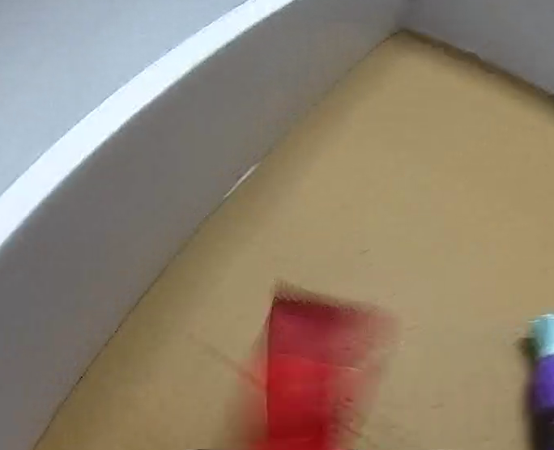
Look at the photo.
The camera sees the point at (431, 205) at a depth of 0.256 m.
The segment joining the point at (526, 222) and the point at (484, 313) has a length of 0.070 m.
The vector from the point at (511, 188) to the point at (431, 205) has a length of 0.057 m.
Between the point at (511, 188) and the point at (484, 313), the more distant from the lens is the point at (511, 188).
distance from the point at (303, 154) to the point at (405, 2) is roughly 0.161 m
The estimated depth of the point at (526, 222) from the camera is 0.254 m.
The point at (303, 154) lies at roughly 0.271 m from the camera.
Along the camera's viewing axis, the point at (405, 2) is 0.332 m out.
